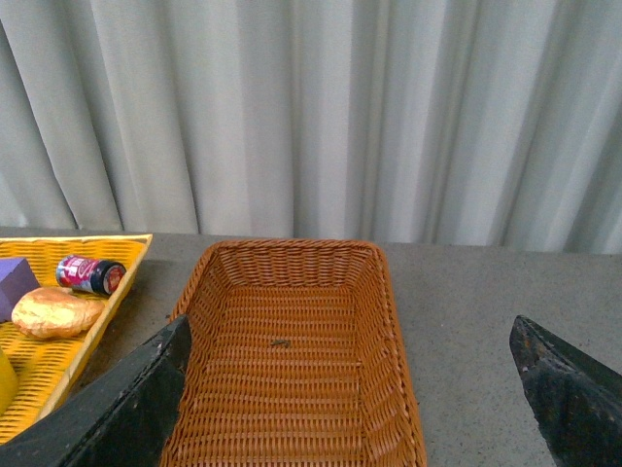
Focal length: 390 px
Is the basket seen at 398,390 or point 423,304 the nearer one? The basket seen at 398,390
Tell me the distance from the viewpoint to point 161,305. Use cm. 53.6cm
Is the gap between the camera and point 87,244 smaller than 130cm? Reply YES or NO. YES
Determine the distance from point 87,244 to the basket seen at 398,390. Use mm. 485mm
